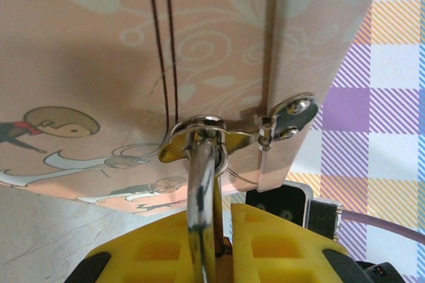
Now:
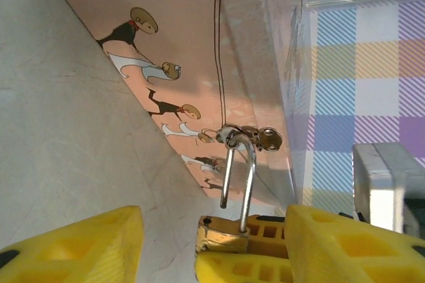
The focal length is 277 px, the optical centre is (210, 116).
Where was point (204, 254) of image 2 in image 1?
out of view
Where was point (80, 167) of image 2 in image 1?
out of view
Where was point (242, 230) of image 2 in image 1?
moved
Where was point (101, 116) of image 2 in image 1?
out of view
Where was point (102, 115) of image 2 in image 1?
out of view
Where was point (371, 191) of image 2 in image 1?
moved
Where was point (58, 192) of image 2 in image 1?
out of view
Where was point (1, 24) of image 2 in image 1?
out of view
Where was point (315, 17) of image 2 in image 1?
out of view
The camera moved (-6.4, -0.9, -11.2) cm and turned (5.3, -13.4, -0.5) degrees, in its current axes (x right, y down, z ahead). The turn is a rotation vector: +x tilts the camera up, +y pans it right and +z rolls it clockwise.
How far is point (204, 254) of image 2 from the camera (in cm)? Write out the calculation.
Match in image 1: out of view, so can't triangulate
Estimated depth ≈ 15.7 cm
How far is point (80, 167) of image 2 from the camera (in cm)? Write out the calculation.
Match in image 1: out of view, so can't triangulate
Estimated depth ≈ 12.9 cm
